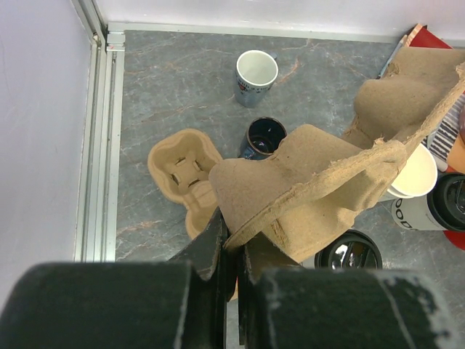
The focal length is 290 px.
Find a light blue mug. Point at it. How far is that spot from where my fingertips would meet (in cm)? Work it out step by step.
Where the fingertips would meet: pixel (233, 211), depth ≈ 14.9 cm
Light blue mug: pixel (257, 69), depth ≈ 48.5 cm
Ahead = object depth - fingertip depth = 48.5 - 14.9 = 33.6 cm
Right of the fingertips ≈ 3.7 cm
Down from the fingertips ≈ -19.9 cm
Total distance = √(ahead² + right² + down²) = √(33.6² + 3.7² + (-19.9)²) = 39.2 cm
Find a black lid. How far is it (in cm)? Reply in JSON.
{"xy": [354, 251], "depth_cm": 36.0}
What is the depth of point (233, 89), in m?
0.542
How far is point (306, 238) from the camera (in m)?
0.176
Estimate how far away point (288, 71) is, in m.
0.576
